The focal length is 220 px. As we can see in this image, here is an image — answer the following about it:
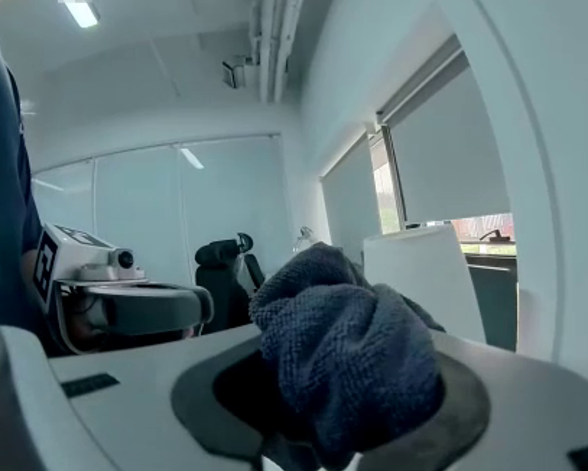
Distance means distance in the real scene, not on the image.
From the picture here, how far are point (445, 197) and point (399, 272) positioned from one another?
0.759 meters

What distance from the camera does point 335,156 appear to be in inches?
70.07

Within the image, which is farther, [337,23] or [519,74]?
[337,23]

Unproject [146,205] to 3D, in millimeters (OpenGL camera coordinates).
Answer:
(-1698, 303, -2350)

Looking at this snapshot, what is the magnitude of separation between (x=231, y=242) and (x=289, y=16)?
1.942m

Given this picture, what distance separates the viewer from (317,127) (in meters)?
1.804

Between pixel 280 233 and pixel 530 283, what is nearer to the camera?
pixel 530 283

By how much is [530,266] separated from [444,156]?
575mm

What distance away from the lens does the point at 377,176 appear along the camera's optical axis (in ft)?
4.041

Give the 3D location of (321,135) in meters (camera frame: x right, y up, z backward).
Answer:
(0.208, 0.836, -1.692)

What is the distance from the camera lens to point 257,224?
2.510m

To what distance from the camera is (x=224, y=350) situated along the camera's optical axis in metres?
0.077

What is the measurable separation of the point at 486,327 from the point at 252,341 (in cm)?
57.1

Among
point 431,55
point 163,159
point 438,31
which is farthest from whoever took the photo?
point 163,159

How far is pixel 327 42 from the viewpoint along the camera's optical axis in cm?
126.6

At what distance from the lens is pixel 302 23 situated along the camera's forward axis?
5.612ft

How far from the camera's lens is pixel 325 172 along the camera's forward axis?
7.449 feet

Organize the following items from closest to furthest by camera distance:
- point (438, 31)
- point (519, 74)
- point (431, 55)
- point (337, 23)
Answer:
point (519, 74) → point (438, 31) → point (431, 55) → point (337, 23)

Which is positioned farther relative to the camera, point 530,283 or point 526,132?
point 530,283

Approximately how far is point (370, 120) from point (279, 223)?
162.2 cm

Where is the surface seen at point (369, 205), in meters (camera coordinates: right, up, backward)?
(0.489, 0.193, -1.358)

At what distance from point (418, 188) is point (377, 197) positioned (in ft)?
1.091

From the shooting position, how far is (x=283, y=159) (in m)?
2.527
